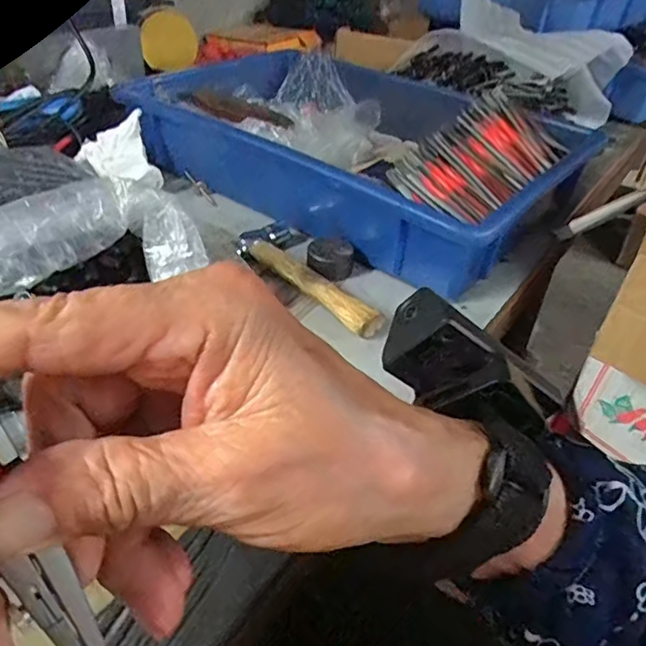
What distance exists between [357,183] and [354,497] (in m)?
0.330

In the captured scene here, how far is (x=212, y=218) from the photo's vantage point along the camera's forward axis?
53.8cm

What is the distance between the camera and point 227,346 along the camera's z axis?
132 millimetres

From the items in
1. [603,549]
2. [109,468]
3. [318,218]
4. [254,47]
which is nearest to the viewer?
[109,468]

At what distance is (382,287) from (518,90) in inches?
19.65

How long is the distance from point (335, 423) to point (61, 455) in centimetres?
6.0

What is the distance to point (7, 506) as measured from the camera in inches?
4.52

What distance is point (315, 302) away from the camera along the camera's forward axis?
43.2 cm

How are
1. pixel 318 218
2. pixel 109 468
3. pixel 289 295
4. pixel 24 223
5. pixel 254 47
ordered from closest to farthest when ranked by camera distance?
1. pixel 109 468
2. pixel 24 223
3. pixel 289 295
4. pixel 318 218
5. pixel 254 47

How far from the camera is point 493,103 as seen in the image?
0.556 metres

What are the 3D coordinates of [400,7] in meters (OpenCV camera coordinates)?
(0.131, -0.533, 0.971)

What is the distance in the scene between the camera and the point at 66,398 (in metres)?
0.139

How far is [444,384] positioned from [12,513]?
0.136m

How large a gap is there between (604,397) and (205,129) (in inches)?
16.86

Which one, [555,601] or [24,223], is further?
[24,223]

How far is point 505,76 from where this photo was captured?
784 millimetres

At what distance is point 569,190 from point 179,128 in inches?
15.14

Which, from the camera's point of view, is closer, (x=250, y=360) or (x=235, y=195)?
(x=250, y=360)

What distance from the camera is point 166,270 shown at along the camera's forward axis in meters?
0.390

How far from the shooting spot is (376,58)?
2.789 ft

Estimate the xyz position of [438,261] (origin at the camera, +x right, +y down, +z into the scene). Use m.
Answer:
(0.089, -0.048, 0.441)

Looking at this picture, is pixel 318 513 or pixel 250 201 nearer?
pixel 318 513

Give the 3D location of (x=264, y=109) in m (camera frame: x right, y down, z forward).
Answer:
(-0.069, -0.252, 0.676)
